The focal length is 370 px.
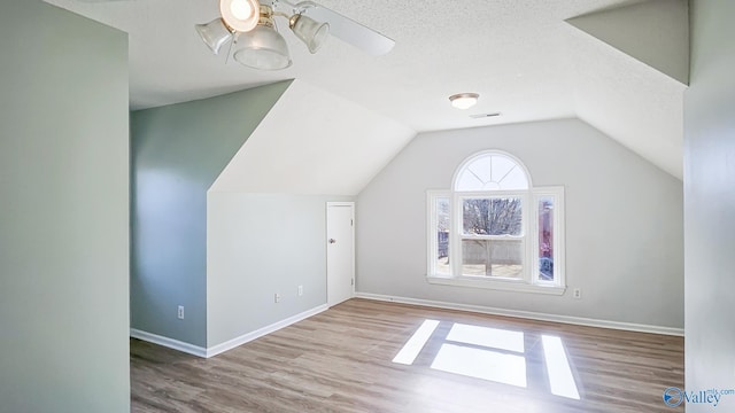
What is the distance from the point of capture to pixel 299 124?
3.55 metres

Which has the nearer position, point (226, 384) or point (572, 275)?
point (226, 384)

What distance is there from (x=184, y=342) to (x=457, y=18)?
3.73m

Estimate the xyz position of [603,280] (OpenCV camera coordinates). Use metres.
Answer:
(2.78, 0.87, 4.32)

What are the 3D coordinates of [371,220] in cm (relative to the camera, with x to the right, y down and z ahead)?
(6, 23, 575)

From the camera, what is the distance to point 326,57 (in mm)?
2570

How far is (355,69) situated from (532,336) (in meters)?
3.31

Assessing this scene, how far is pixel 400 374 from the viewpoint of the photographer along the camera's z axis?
3143 millimetres

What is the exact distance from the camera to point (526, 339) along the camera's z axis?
3.90 m

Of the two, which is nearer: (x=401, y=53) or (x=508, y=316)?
(x=401, y=53)

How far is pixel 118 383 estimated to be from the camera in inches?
84.5

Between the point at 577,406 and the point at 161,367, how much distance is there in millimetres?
3418

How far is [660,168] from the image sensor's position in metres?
3.96

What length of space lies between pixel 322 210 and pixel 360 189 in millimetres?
871

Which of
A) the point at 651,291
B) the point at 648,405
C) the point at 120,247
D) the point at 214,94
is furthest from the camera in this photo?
the point at 651,291

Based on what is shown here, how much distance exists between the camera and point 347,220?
571cm

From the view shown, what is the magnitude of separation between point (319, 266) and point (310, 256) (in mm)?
263

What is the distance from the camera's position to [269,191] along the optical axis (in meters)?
4.21

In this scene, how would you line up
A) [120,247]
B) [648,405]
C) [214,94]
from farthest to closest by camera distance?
1. [214,94]
2. [648,405]
3. [120,247]

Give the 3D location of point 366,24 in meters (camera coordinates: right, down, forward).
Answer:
(0.00, -1.03, 2.07)

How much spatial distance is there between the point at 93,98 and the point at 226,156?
54.1 inches

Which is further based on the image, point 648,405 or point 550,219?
point 550,219

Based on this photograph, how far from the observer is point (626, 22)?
1.93 m
